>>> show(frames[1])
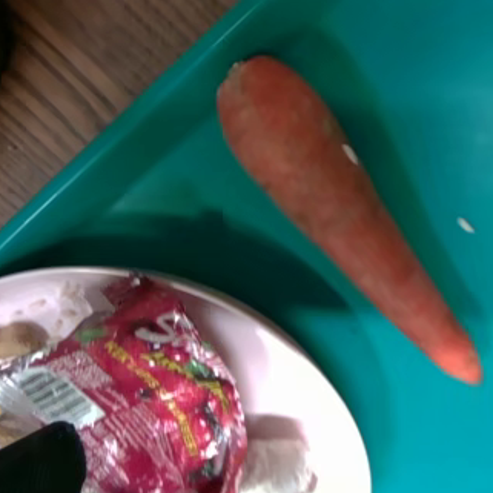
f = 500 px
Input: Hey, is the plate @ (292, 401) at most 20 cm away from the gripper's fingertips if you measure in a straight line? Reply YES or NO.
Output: YES
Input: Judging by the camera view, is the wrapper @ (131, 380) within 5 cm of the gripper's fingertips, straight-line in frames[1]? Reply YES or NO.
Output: NO
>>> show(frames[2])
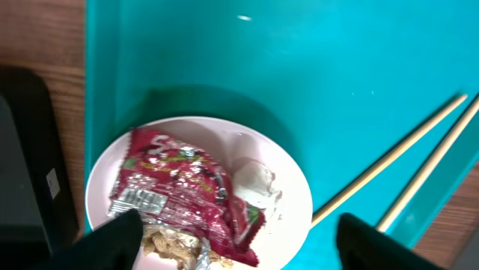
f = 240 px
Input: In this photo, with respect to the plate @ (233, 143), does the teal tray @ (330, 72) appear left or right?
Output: right
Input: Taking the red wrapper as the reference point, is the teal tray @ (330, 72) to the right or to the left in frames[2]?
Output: right
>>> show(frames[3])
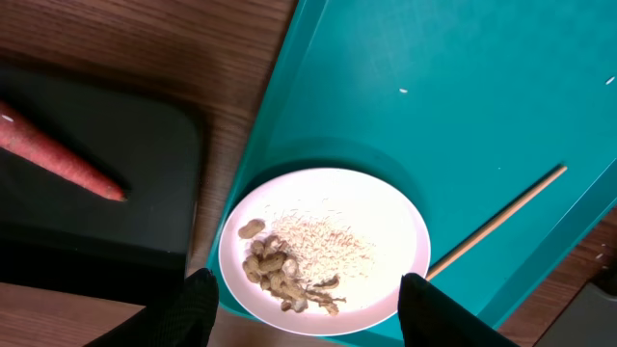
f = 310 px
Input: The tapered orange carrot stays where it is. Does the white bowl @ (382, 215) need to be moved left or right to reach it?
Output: left
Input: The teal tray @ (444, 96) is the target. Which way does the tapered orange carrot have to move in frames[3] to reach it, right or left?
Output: right
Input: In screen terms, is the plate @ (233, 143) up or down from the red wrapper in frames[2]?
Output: up
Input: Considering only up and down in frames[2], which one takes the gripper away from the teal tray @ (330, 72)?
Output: down
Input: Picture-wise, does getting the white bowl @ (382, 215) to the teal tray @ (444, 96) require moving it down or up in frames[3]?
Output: up
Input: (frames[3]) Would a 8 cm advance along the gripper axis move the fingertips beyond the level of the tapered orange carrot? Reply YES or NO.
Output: NO
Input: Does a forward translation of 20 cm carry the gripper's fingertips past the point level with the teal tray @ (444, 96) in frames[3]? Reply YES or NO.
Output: YES
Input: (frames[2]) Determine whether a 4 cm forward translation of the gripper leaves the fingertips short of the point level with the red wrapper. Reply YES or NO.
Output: YES
